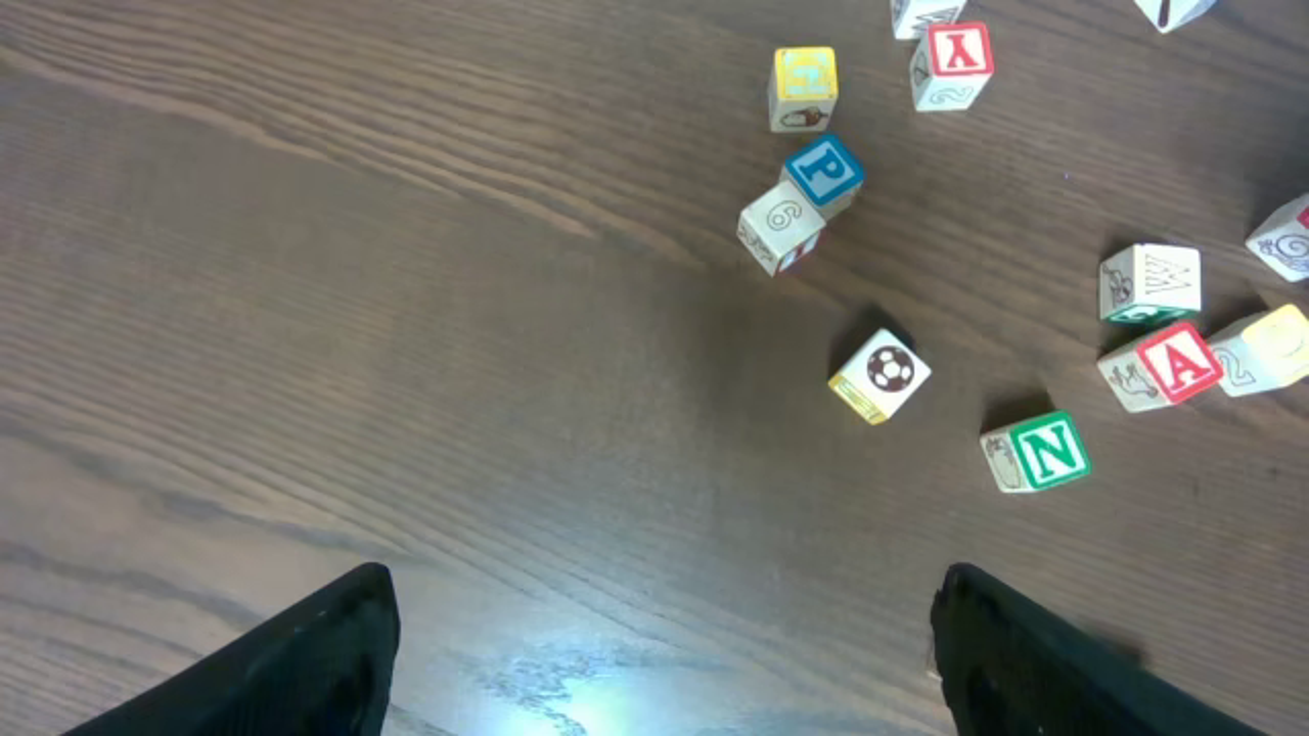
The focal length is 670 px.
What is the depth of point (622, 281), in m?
0.348
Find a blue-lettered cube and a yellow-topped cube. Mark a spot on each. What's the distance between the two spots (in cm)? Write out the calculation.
Blue-lettered cube: pixel (825, 172), depth ≈ 32.3 cm
Yellow-topped cube: pixel (802, 84), depth ≈ 33.4 cm
Difference across the image ≈ 4.8 cm
Depth difference = 33.4 - 32.3 = 1.1 cm
Distance = sqrt(difference across the image^2 + depth difference^2) = sqrt(4.8^2 + 1.1^2) = 4.9 cm
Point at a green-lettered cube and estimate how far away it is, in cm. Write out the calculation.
Pixel: (1037, 458)
Edge pixels: (1025, 422), (1047, 488)
Apparent size = sqrt((1047 - 1025)^2 + (488 - 422)^2) = 70 px
True size ≈ 3.0 cm
Distance from the camera = focal length * true size / apparent size = 670 * 3.0 / 70 = 28.7 cm
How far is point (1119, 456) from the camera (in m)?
0.320
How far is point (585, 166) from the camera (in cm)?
36.3
